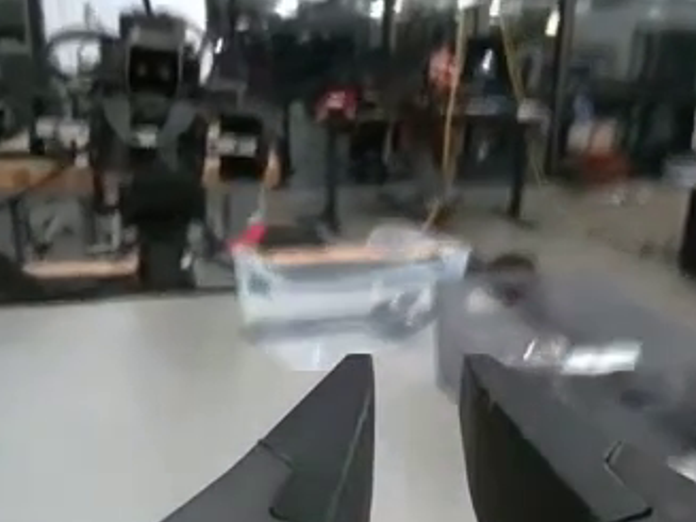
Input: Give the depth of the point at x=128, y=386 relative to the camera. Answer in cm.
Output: The point at x=128, y=386 sits about 55.1 cm away.
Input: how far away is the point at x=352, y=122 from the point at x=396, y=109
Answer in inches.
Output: I'd say 12.8 in.
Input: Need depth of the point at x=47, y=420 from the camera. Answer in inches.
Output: Maybe 19.6 in.
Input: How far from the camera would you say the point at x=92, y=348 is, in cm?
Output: Looks like 62.1 cm.
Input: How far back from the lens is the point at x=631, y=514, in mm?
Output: Looks like 61 mm.
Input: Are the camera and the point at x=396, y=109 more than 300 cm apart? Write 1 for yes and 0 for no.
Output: 1
